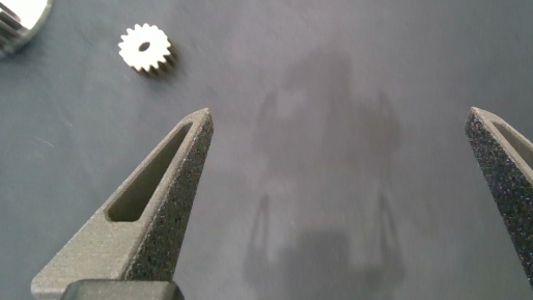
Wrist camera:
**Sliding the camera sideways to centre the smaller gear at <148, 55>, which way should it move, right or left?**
left

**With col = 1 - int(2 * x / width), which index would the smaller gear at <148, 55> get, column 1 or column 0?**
column 1

